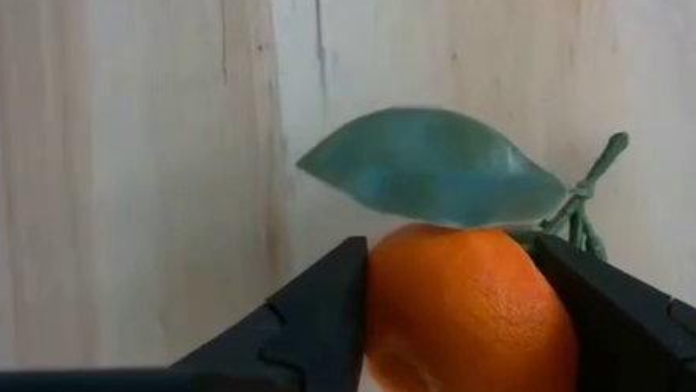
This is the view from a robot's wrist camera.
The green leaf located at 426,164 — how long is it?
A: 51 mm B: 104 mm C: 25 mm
A
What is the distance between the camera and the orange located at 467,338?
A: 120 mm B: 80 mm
B
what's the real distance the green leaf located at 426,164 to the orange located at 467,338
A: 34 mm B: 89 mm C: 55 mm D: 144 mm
A
